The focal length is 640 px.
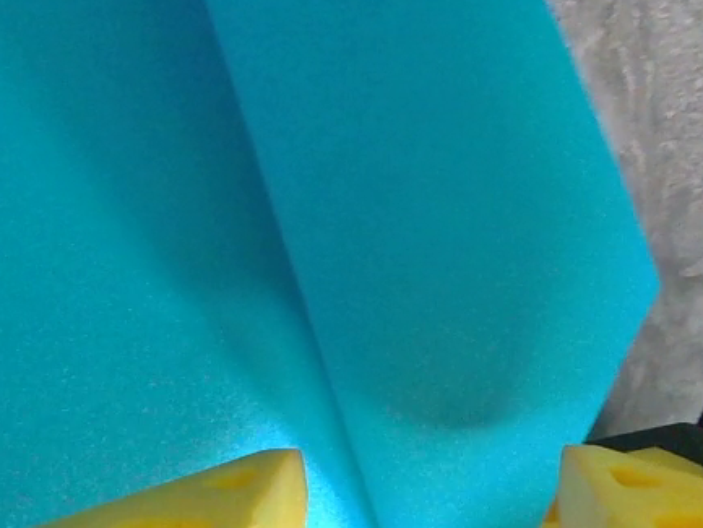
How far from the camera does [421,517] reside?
0.121 m

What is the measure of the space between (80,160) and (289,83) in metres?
0.027

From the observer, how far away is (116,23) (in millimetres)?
77

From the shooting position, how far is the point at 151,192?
8.6 centimetres

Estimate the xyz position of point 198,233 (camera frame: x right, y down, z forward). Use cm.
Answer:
(-2.1, -0.4, 9.1)

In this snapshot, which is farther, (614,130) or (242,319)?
(614,130)

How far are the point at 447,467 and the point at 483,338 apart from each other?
0.028 metres

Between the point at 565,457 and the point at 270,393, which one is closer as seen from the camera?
the point at 565,457

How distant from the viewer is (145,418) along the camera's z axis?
0.096 metres

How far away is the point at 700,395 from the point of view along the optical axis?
21.1cm

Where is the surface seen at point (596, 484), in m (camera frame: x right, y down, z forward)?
(0.029, 0.026, 0.074)

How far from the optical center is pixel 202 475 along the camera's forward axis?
84mm

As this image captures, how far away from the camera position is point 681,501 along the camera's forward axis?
69 mm

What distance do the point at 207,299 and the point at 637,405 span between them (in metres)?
0.145

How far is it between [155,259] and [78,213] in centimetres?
1.1

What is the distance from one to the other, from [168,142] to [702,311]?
0.573ft

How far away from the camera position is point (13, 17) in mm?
71

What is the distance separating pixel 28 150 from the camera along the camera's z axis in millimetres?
76

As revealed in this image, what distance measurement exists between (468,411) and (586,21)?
0.079 meters

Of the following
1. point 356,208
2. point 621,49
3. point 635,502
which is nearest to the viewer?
point 635,502

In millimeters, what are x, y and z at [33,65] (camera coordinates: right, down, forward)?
(-35, -22, 74)

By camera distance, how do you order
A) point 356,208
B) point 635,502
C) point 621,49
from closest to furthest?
1. point 635,502
2. point 356,208
3. point 621,49

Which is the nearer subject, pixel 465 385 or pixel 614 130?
pixel 465 385
